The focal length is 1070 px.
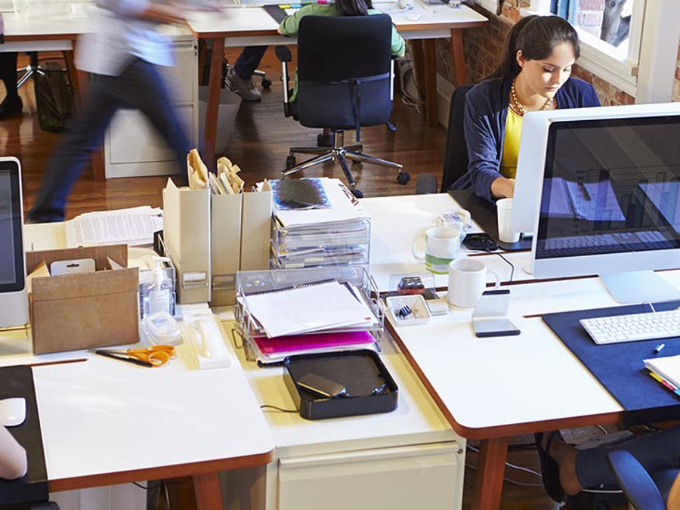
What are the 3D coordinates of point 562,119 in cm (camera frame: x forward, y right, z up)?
(241, 50, 31)

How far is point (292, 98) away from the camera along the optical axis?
4.88 m

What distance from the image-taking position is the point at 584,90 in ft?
11.1

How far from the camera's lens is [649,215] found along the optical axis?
252 centimetres

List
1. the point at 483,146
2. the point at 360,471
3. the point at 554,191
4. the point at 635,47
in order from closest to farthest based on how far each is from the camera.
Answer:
the point at 360,471
the point at 554,191
the point at 483,146
the point at 635,47

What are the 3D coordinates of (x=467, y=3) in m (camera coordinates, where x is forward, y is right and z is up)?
(5.62, 0.67, 1.32)

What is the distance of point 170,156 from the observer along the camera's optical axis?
4.26 meters

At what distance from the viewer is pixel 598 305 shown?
8.42 feet

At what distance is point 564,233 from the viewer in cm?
247

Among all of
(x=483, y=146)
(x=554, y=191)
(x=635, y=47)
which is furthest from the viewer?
(x=635, y=47)

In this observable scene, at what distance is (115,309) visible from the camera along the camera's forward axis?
227 cm

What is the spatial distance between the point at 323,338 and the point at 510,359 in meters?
0.41

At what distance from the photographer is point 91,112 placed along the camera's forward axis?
3.90 metres

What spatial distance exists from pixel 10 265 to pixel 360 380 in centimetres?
75

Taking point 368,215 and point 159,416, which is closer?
point 159,416

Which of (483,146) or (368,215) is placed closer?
(368,215)

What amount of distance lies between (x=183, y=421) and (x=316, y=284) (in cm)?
57

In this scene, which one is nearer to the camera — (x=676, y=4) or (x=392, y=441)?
(x=392, y=441)

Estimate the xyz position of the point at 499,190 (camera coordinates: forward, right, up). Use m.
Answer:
(3.06, 0.46, 0.18)

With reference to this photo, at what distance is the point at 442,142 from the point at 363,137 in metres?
0.43

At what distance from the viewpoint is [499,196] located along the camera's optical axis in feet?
10.1

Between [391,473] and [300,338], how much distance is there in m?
0.40

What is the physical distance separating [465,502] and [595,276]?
0.70 meters
